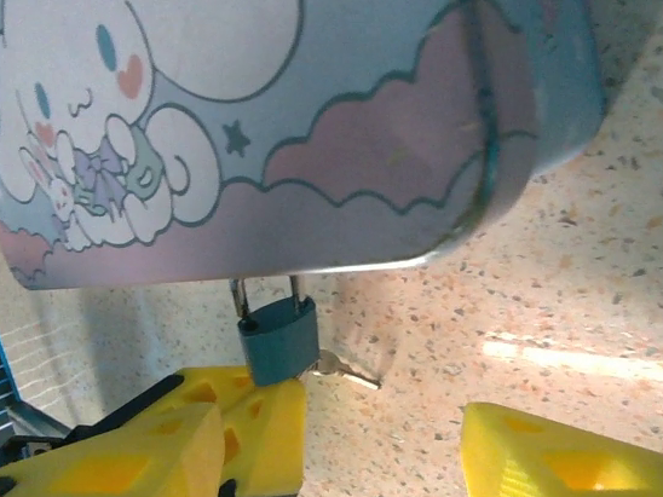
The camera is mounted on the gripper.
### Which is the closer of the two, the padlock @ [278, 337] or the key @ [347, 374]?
padlock

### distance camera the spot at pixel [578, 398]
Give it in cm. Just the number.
12.7

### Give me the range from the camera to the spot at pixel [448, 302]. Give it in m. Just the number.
0.144

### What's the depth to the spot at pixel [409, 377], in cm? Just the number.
16.2

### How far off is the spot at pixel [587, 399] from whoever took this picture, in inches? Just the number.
4.9

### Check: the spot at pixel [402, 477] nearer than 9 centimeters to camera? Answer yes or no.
No.

